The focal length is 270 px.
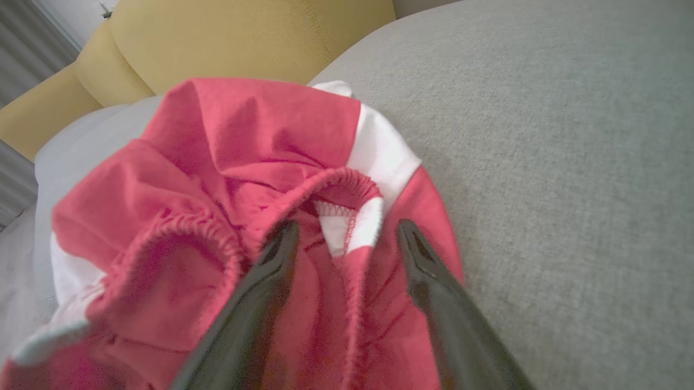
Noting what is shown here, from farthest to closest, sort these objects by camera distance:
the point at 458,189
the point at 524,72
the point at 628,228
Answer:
the point at 524,72 → the point at 458,189 → the point at 628,228

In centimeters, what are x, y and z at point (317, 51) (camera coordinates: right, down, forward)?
(-6.0, -32.0, 54.1)

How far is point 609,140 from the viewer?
124 mm

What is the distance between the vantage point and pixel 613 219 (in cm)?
10.0

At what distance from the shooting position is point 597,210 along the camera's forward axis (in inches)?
4.09

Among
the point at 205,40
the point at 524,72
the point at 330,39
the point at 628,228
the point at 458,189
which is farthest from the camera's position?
the point at 205,40

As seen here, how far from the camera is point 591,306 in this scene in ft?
0.28

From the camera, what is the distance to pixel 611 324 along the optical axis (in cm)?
8.0

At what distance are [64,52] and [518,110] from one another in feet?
12.16

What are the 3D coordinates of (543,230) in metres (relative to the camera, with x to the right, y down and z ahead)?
(0.079, 0.010, 0.105)

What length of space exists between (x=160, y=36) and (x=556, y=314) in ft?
3.95

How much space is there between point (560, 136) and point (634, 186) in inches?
1.63

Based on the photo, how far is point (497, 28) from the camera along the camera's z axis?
0.25 m

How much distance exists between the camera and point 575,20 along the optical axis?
8.32 inches

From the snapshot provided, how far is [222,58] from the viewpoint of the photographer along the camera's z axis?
73.4cm

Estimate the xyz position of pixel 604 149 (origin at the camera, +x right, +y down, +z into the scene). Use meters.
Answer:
(0.123, -0.027, 0.121)

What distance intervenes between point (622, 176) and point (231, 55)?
2.718ft

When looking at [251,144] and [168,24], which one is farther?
[168,24]

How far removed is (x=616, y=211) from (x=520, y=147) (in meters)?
0.05

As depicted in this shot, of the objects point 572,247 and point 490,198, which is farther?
point 490,198

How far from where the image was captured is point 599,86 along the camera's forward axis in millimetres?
150

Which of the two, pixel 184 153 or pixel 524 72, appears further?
pixel 524 72

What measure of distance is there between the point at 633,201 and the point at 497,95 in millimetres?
105
